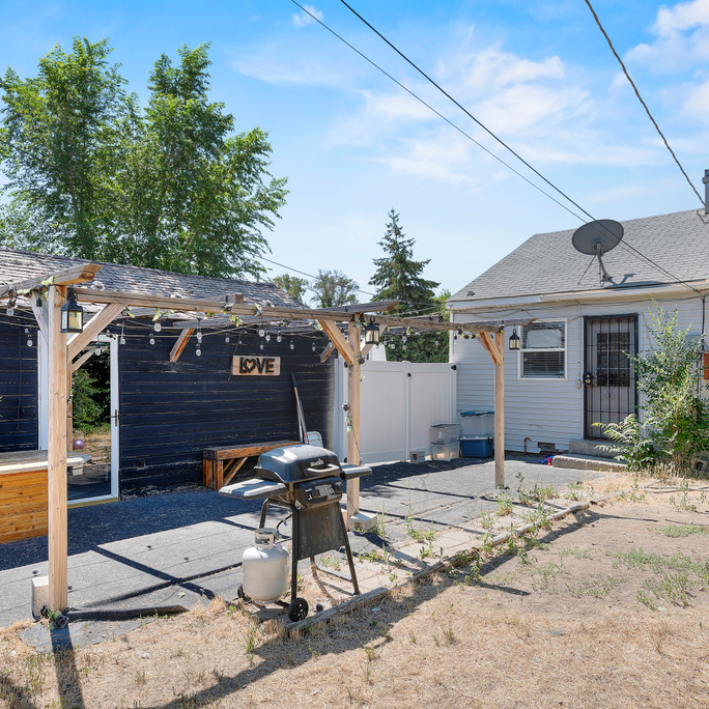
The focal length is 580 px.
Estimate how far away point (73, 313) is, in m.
3.723
